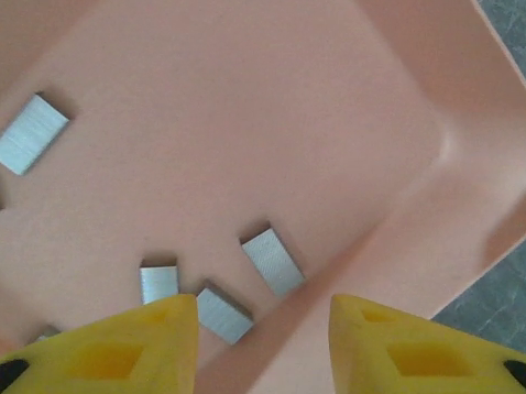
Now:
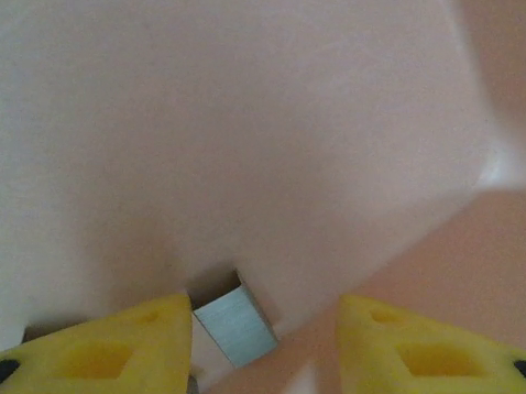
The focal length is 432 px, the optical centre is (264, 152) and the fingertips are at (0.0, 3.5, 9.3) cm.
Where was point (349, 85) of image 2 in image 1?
[326, 91]
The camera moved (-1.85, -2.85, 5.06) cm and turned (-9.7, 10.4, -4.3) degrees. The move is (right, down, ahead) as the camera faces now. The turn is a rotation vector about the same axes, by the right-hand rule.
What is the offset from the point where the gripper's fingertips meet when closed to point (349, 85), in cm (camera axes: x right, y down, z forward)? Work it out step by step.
Same point in image 1: (326, 91)
Lens distortion: small
With the camera's turn undone = (326, 91) rotated by (9.7, -10.4, 4.3) degrees = (255, 17)
Parallax in x = 255 − 349 = -94 px
Pixels from centre = 255 − 264 = -9 px
Depth = (focal length × move right − pixels from centre × move ahead) / parallax = (432 × (-1.85) − (-9) × 5.06) / (-94) = (-799.2 − (-45.54)) / (-94) = -753.66 / (-94) = 8.0 cm
Right of the camera = (x − centre x) × depth / focal length = (349 − 264) × 8.0 / 432 = 1.6 cm
Down from the camera = (y − centre y) × depth / focal length = (85 − 152) × 8.0 / 432 = -1.2 cm
From the fingertips = (right, down, depth) − fingertips = (1.6, -1.2, 8.0) − (0.0, 3.5, 9.3) = (1.6, -4.7, -1.3) cm
Would closing now pinch that exact spot? no
